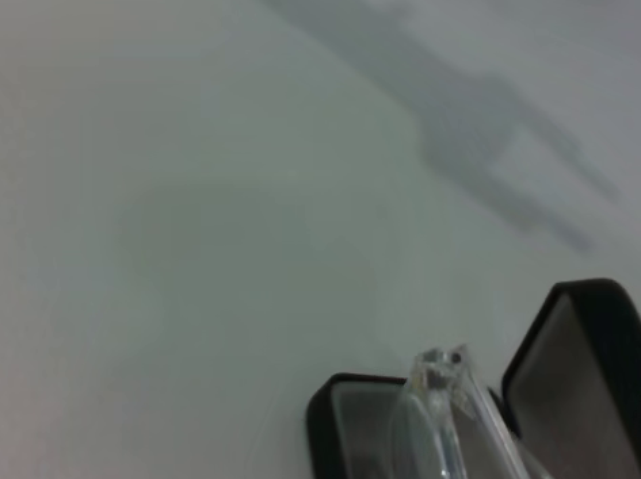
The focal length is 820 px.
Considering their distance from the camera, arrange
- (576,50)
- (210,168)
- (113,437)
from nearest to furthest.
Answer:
(113,437)
(210,168)
(576,50)

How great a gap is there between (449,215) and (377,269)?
0.184ft

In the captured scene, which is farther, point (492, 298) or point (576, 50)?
point (576, 50)

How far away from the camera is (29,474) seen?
0.193 metres

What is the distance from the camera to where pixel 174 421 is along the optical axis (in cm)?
22.1

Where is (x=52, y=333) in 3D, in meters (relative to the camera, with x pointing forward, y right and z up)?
(0.218, -0.072, -0.025)

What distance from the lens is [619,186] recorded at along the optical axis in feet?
1.404

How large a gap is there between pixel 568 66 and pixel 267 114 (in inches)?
9.17

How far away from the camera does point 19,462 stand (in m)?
0.194

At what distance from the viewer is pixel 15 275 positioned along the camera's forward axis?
22.2 centimetres

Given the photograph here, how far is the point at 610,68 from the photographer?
507 millimetres

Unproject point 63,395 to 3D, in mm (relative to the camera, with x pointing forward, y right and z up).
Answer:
(209, -66, -40)

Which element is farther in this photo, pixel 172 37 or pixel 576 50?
pixel 576 50

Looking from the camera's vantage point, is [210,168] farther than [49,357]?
Yes

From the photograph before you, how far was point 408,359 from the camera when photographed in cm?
27.9

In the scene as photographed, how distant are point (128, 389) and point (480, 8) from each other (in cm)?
32.7

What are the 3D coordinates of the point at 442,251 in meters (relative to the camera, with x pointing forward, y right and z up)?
(0.323, 0.048, -0.005)

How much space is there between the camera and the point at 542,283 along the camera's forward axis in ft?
1.129

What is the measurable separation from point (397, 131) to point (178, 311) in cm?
15.0

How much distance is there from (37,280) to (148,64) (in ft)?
0.351

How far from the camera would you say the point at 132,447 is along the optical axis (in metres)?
0.211

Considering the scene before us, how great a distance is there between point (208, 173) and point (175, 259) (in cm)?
4.1

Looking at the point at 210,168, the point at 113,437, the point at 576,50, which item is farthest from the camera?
the point at 576,50
